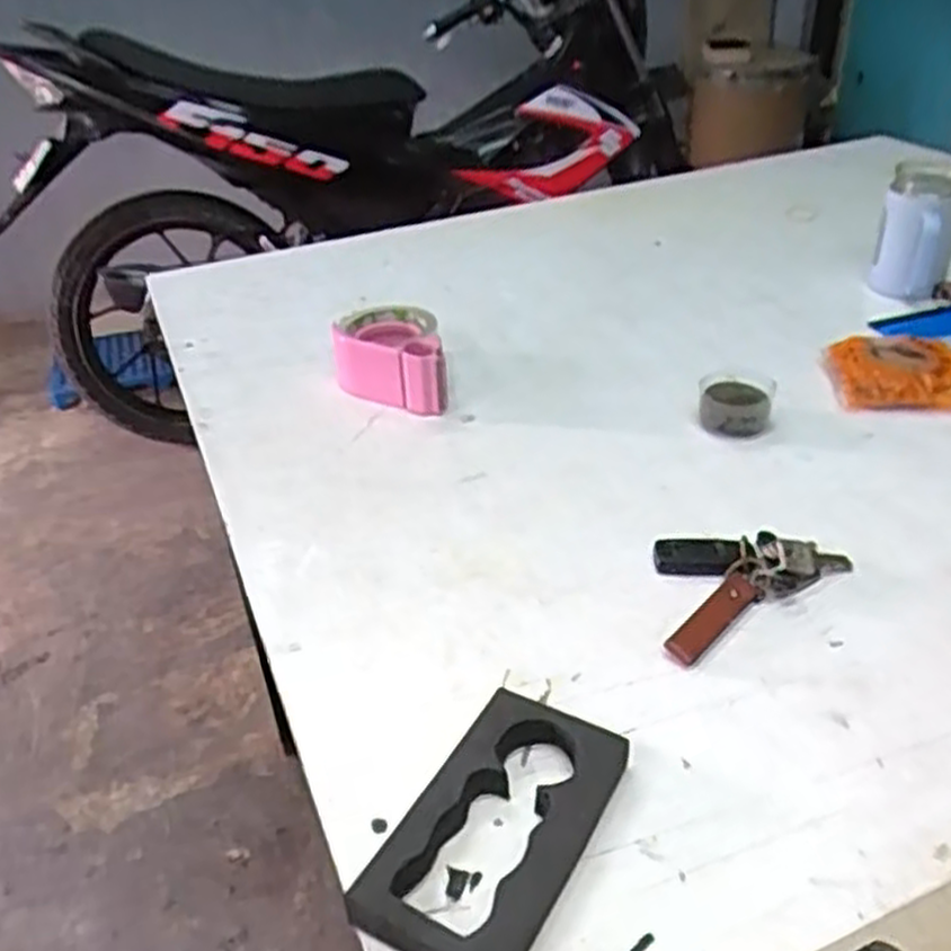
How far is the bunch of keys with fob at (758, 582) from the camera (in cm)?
59.6
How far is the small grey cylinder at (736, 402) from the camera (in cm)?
76.7
